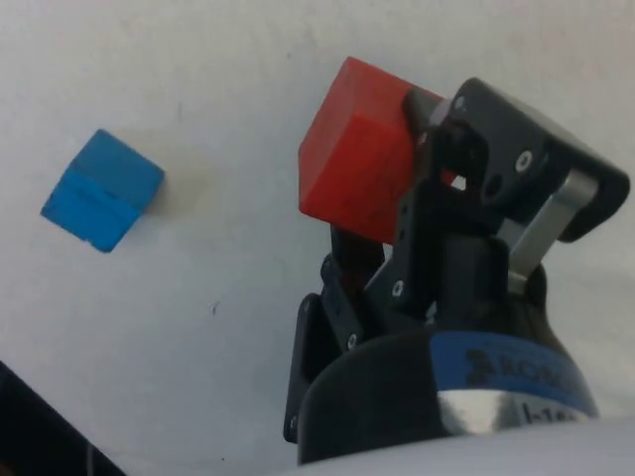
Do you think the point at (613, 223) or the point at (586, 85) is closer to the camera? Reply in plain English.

Checking the point at (613, 223) against the point at (586, 85), the one with less depth is the point at (586, 85).

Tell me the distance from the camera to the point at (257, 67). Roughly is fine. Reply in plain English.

The z-distance from the camera to the point at (257, 67) is 37 cm.

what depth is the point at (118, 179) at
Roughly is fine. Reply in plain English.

Looking through the camera, the point at (118, 179) is about 38 cm away.

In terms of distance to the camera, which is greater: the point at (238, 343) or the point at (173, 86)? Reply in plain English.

Comparing the point at (173, 86) and the point at (238, 343), the more distant object is the point at (238, 343).

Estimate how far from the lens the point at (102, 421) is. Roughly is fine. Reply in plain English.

The distance from the camera to the point at (102, 421) comes out to 61 cm.

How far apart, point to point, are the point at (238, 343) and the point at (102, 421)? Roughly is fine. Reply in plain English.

From the point at (238, 343) to the point at (102, 421) it is 20 cm.

